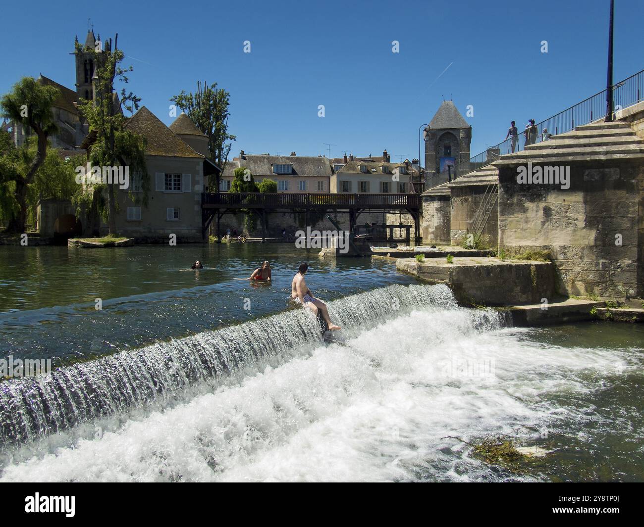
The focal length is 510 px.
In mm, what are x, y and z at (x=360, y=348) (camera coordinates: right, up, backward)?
(689, -1509, -9102)

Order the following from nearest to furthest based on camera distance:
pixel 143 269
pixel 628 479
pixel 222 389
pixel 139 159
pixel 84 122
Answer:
1. pixel 628 479
2. pixel 222 389
3. pixel 143 269
4. pixel 139 159
5. pixel 84 122

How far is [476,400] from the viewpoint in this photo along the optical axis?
743cm

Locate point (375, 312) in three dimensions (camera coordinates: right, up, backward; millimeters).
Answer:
(1129, -1040, -10898)

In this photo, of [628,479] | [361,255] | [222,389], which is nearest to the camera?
[628,479]

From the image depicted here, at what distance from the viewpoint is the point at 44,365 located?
5.86 metres

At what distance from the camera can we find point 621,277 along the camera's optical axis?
12281mm

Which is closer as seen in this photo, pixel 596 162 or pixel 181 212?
pixel 596 162

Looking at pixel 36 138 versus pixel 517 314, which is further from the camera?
pixel 36 138

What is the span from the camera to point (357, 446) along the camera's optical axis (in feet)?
19.5

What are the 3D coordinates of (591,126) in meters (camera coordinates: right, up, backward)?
(6.85, 3.48, -13.07)

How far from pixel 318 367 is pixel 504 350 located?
4.31 metres

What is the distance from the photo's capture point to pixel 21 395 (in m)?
5.14

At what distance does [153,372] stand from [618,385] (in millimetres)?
6881

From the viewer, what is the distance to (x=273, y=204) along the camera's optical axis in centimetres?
4012

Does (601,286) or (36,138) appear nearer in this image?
(601,286)

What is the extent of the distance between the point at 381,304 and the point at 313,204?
1169 inches

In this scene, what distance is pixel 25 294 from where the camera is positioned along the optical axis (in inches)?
444

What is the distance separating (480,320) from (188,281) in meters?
7.75

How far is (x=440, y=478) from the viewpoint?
519cm

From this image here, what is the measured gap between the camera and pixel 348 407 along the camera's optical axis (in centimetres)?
725

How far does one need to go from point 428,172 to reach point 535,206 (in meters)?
42.9

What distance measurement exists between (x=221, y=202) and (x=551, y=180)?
29.1m
